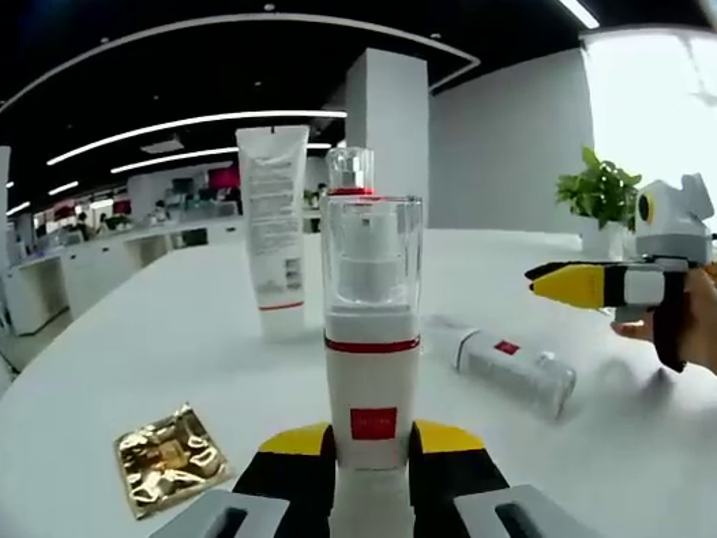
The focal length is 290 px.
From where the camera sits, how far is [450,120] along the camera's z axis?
338.7cm

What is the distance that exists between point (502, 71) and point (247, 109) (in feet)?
12.160

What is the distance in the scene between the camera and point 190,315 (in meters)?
0.305

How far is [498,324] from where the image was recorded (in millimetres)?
273

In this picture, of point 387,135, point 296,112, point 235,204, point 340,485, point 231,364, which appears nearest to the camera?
point 340,485

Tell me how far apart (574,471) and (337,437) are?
5.07 inches

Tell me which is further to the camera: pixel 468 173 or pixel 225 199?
pixel 225 199

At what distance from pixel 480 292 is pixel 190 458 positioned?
379mm

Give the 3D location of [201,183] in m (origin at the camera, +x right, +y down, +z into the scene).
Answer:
(-2.532, -1.430, 4.044)

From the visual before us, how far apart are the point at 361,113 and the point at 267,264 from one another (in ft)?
10.386

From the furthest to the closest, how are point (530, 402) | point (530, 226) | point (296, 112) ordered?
point (296, 112) > point (530, 226) > point (530, 402)

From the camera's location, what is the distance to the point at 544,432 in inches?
4.91

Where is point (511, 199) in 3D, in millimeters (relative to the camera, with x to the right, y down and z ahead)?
(1581, -750, 2652)

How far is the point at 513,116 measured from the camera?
7.989 ft

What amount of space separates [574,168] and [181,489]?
2.838 metres

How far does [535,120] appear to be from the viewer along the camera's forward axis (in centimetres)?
218.3

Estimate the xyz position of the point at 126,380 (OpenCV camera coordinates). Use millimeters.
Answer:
(-193, 86, 168)

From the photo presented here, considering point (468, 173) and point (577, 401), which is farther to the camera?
point (468, 173)

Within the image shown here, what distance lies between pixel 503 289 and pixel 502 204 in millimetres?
2837

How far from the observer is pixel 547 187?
7.249 ft

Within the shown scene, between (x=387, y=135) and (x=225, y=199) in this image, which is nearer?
(x=387, y=135)

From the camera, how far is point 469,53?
2452 mm

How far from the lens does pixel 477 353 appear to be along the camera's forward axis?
0.174 m
